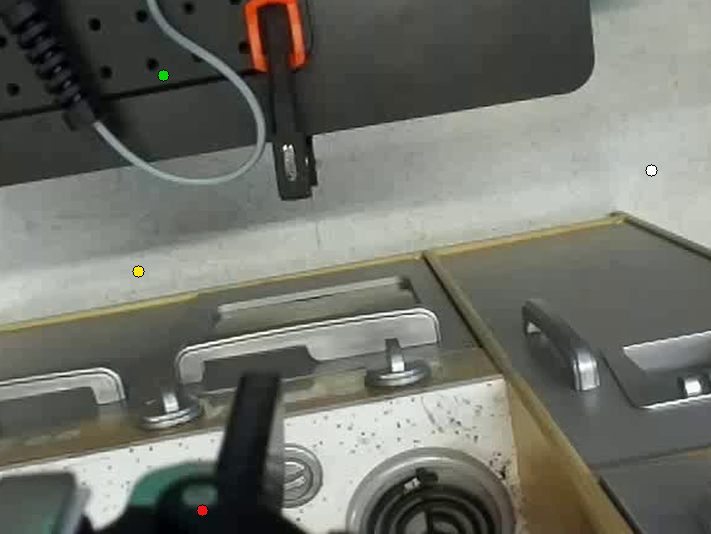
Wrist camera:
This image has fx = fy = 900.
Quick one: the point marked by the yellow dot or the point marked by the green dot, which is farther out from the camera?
the point marked by the yellow dot
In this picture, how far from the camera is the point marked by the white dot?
around 124.1 centimeters
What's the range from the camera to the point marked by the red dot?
around 11.1 centimeters
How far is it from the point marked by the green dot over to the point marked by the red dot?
around 40.9 centimeters
